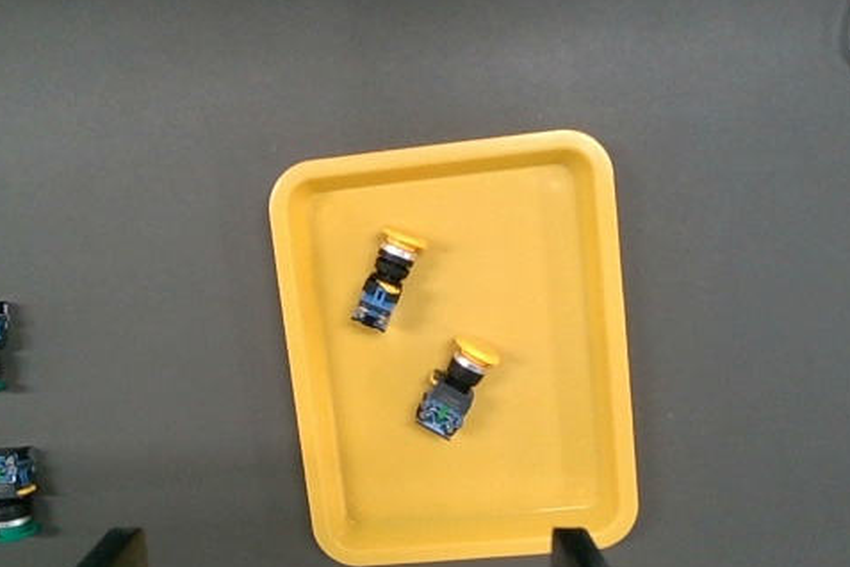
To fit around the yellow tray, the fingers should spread 26 cm.
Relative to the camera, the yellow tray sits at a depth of 56 cm.
